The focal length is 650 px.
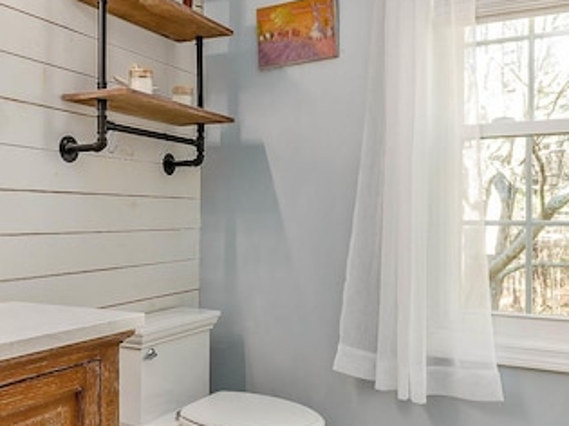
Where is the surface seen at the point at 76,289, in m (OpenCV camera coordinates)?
(-0.64, 0.24, 1.95)

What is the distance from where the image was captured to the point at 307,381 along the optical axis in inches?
93.3

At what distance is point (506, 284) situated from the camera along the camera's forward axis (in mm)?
2199

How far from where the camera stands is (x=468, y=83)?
206 cm

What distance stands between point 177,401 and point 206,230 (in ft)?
2.37

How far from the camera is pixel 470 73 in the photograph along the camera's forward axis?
2056 millimetres

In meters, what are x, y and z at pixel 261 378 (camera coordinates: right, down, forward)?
(-0.09, 0.63, 2.45)

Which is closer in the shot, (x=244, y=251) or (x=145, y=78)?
(x=145, y=78)

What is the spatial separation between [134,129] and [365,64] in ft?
2.76

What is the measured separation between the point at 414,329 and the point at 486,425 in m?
0.41

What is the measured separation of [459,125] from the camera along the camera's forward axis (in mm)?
2051

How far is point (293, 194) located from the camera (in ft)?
7.91

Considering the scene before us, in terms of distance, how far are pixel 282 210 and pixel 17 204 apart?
1009 mm

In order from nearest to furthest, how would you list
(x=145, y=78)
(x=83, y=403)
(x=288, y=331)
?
(x=83, y=403)
(x=145, y=78)
(x=288, y=331)

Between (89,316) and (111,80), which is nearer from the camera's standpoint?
(89,316)

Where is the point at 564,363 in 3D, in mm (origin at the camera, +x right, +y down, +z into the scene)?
(835, 455, 2011)

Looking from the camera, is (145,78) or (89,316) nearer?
(89,316)

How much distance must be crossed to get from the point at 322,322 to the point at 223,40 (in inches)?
45.1

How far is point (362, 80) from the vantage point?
90.7 inches

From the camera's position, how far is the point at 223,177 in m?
2.54

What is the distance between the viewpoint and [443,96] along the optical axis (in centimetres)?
207

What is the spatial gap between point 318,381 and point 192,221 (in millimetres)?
784

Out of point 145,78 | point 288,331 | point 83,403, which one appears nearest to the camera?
point 83,403
